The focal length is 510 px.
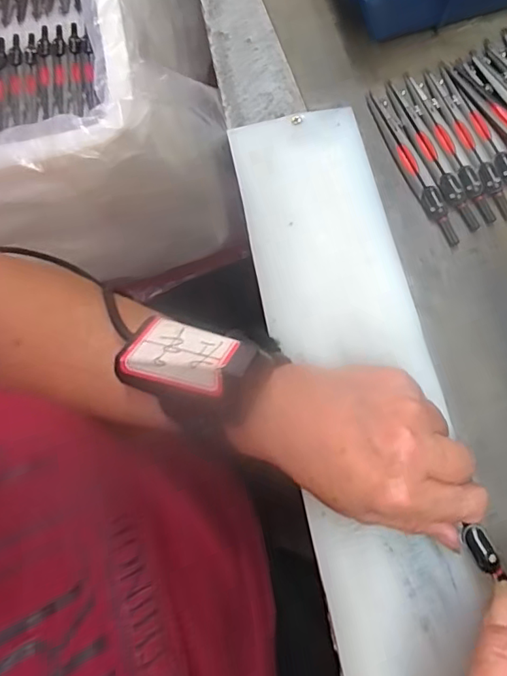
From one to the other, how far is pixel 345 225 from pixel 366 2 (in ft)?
0.511

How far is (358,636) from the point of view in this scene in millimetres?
323

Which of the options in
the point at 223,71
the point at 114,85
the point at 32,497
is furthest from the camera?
the point at 223,71

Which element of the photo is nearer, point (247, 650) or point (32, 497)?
point (32, 497)

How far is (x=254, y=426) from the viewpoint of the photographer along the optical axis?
292mm

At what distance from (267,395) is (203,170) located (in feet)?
0.540

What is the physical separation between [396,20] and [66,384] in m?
0.316

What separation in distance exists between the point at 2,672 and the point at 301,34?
1.245 feet

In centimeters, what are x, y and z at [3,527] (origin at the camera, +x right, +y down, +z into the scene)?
(-8.3, 5.9, 23.4)

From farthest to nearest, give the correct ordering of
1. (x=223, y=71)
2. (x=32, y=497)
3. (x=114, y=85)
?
(x=223, y=71), (x=114, y=85), (x=32, y=497)

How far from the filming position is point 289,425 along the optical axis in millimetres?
287

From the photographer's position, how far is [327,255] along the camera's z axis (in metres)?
0.334

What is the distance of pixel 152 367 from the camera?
0.263 metres

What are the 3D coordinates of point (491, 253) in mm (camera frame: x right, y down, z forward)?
(165, -58, 323)

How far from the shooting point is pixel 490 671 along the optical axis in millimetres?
238

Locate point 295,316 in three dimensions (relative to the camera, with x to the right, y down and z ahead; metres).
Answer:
(0.030, -0.019, 0.334)

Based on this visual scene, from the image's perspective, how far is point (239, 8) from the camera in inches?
14.38

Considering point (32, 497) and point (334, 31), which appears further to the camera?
point (334, 31)

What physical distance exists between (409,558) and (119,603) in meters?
0.150

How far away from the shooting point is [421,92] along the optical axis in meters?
0.333

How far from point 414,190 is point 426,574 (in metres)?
0.225

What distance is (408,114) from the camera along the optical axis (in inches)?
13.05

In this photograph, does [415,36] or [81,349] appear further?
[415,36]
